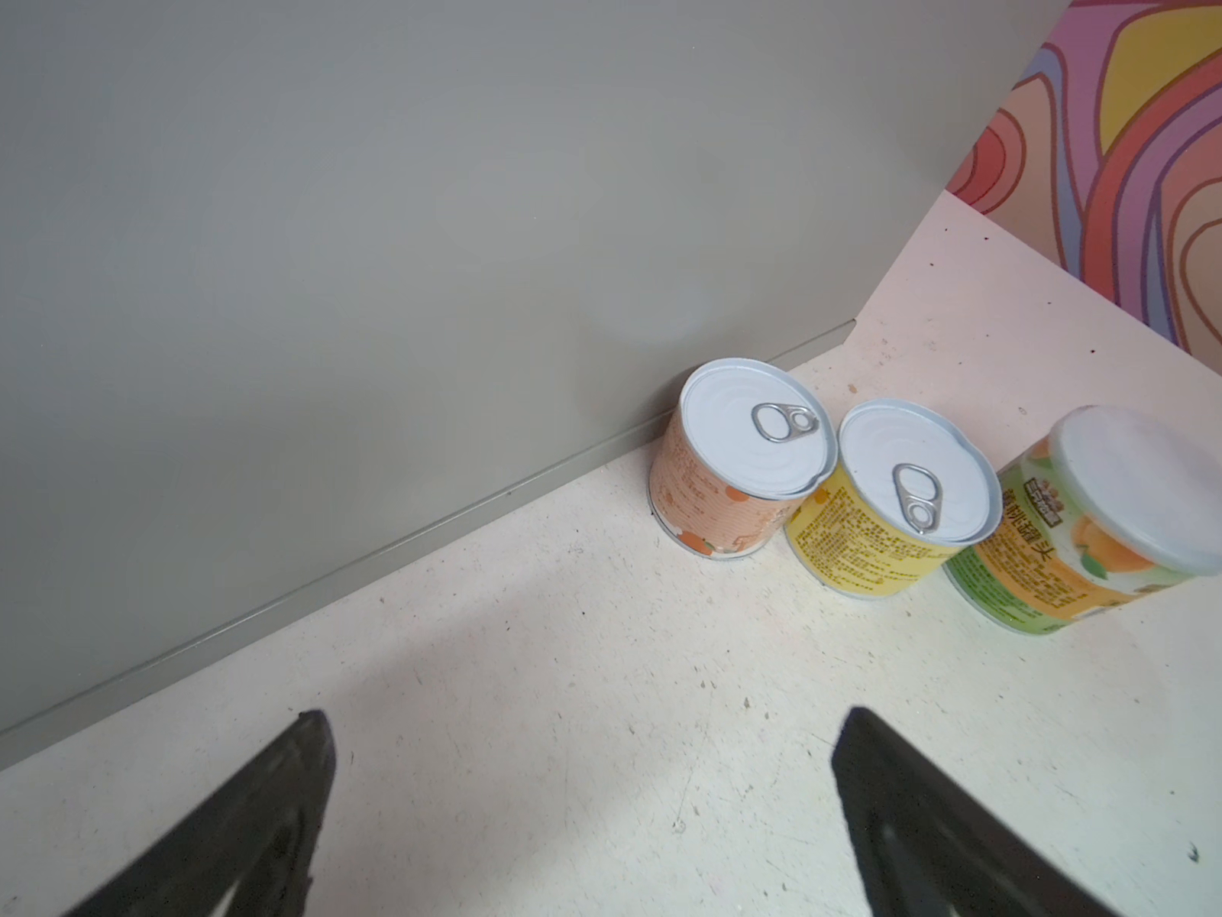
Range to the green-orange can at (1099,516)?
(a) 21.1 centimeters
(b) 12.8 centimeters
(a) 21.1 centimeters
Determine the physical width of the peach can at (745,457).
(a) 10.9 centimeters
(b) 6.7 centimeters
(b) 6.7 centimeters
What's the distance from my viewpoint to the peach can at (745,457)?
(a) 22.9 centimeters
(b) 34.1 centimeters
(a) 22.9 centimeters
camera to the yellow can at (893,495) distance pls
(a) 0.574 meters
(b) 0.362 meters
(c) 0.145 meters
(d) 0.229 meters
(d) 0.229 meters
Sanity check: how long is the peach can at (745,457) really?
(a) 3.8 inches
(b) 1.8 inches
(a) 3.8 inches
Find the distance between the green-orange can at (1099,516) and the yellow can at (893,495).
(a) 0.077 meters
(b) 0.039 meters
(a) 0.077 meters
